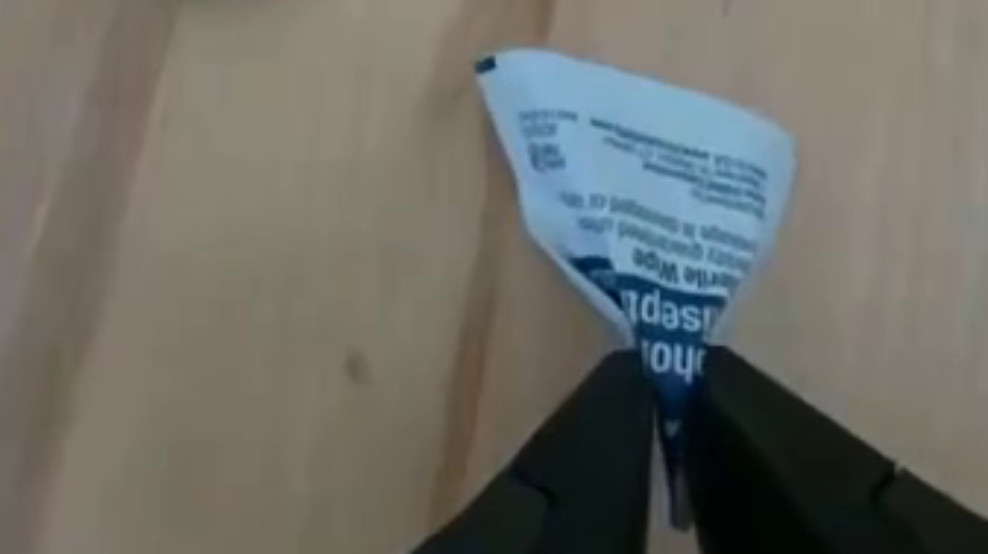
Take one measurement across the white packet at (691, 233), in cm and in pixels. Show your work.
Actual size ≈ 3.0 cm
Endpoints: (582, 289), (791, 183)
Size in pixels = sqrt((791 - 582)^2 + (289 - 183)^2) = 234 px
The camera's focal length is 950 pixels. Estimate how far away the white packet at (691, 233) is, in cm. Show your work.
Depth = focal length * actual size / size in pixels = 950 * 3.0 / 234 = 12.2 cm
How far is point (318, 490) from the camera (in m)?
0.115
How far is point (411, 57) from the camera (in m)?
0.125
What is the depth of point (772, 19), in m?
0.128
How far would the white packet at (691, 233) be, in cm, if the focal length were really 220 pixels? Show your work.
Depth = focal length * actual size / size in pixels = 220 * 3.0 / 234 = 2.8 cm
